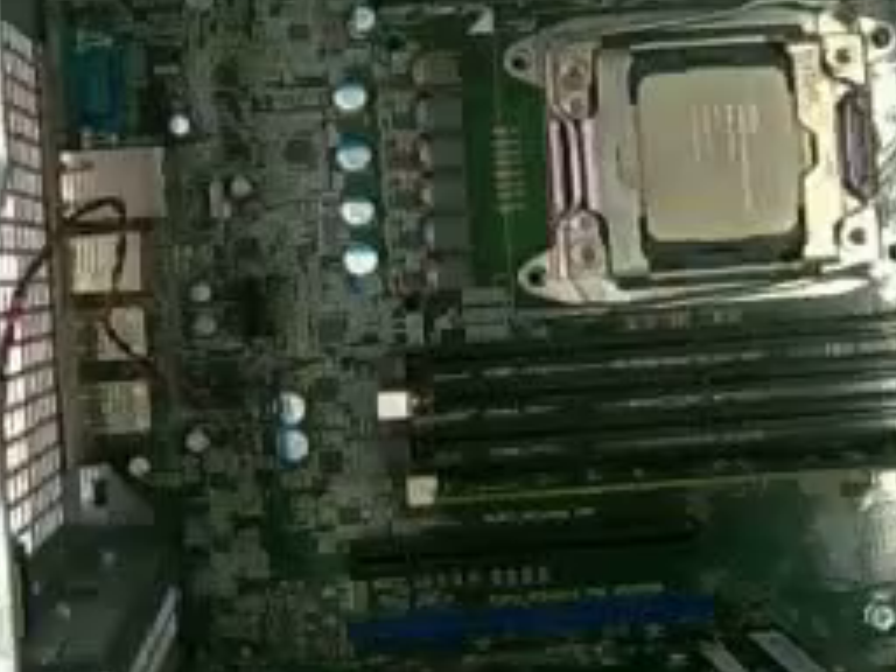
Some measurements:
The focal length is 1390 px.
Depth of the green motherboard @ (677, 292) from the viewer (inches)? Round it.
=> The depth is 14 inches.
